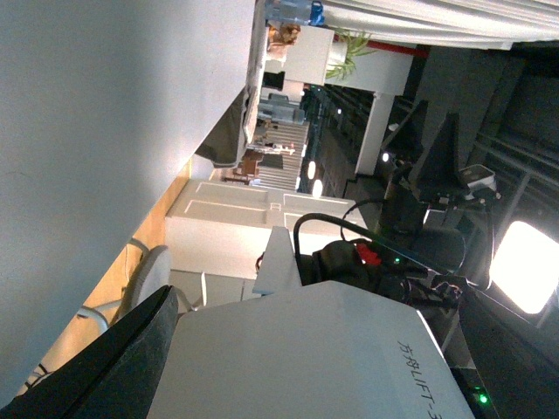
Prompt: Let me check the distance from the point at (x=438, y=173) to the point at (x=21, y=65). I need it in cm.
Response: About 30.8 centimeters, straight-line.

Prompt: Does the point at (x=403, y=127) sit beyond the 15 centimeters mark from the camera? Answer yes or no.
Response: Yes

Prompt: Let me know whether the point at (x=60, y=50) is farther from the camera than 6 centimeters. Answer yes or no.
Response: Yes

